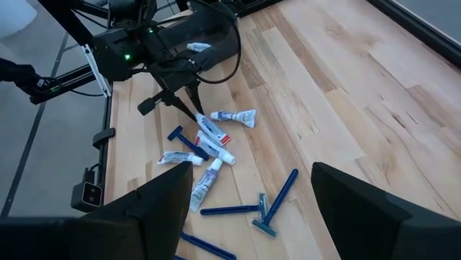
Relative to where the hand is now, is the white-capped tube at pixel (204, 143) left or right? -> left
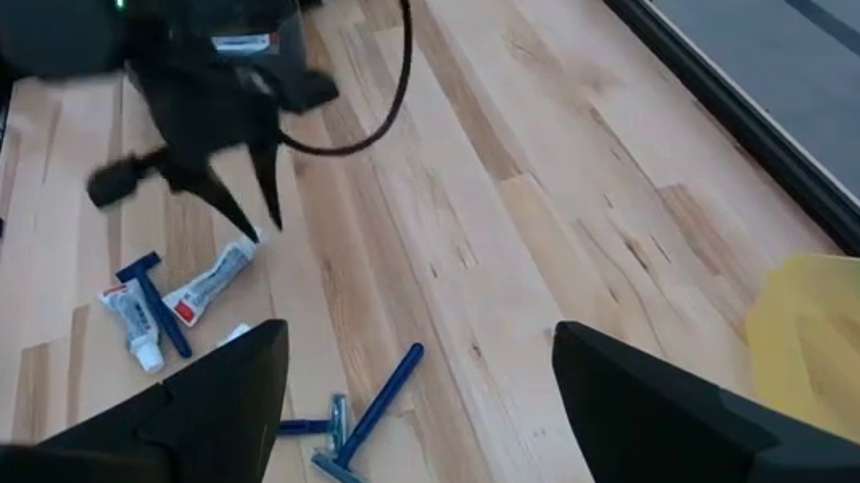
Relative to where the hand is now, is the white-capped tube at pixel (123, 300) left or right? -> left
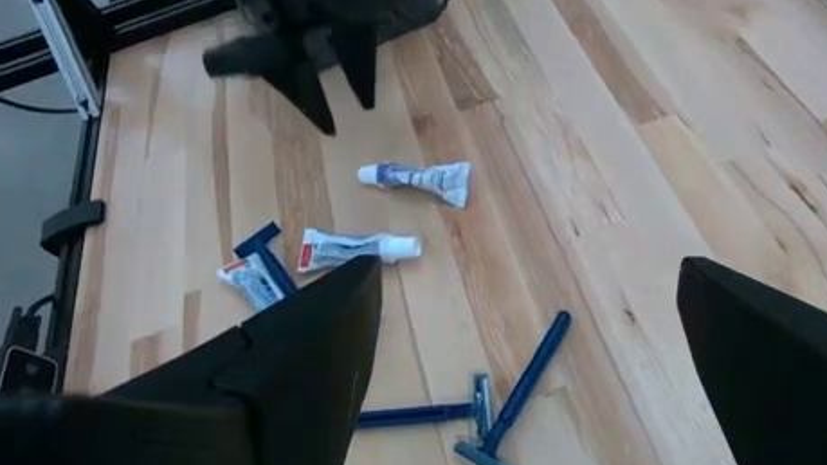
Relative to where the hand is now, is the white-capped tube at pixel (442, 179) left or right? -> left
